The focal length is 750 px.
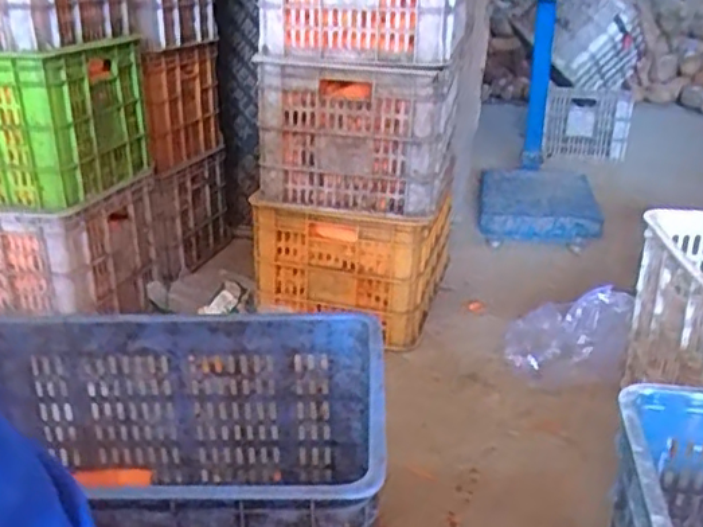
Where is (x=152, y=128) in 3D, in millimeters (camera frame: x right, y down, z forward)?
(-431, -292, 1629)

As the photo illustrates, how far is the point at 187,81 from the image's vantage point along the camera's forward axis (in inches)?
70.43

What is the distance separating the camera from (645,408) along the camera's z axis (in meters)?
0.837

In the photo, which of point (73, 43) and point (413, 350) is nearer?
point (73, 43)

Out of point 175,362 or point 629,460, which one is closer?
point 629,460

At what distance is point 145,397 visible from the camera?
1.012 meters

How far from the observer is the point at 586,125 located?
2808 mm

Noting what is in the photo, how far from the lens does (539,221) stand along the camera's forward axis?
1.925m

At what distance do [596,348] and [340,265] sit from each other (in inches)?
19.66

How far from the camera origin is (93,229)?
142.6 centimetres

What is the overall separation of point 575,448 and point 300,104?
762mm

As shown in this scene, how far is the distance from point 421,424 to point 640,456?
571 millimetres

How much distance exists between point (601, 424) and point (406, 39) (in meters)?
0.732

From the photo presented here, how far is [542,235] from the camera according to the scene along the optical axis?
1939 millimetres

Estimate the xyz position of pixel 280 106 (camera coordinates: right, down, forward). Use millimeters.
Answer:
(-130, -286, 1374)

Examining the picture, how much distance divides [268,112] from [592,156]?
176.8 cm

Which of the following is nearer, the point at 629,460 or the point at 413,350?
the point at 629,460

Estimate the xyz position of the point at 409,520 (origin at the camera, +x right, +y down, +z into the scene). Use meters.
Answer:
(0.080, 0.354, 1.035)

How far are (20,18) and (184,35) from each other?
0.529m

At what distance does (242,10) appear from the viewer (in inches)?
80.17

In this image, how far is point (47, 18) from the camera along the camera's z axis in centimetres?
126.8

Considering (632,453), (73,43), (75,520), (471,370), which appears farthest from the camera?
(471,370)

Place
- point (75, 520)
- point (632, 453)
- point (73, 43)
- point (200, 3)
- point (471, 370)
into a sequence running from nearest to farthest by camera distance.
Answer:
1. point (75, 520)
2. point (632, 453)
3. point (73, 43)
4. point (471, 370)
5. point (200, 3)
